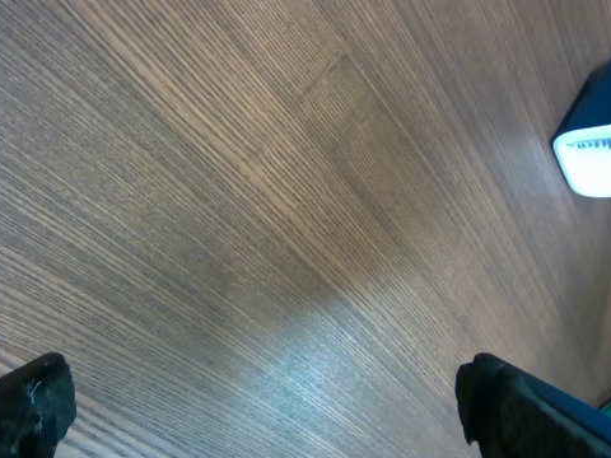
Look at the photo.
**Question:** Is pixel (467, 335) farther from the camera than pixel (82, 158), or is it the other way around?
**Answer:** pixel (467, 335)

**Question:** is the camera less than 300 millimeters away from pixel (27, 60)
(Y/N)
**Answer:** Y

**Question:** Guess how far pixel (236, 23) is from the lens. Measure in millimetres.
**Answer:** 197

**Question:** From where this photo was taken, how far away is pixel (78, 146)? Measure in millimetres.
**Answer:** 166

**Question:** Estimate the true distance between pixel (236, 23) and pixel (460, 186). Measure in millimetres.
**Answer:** 200

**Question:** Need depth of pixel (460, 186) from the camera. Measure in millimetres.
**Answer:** 315

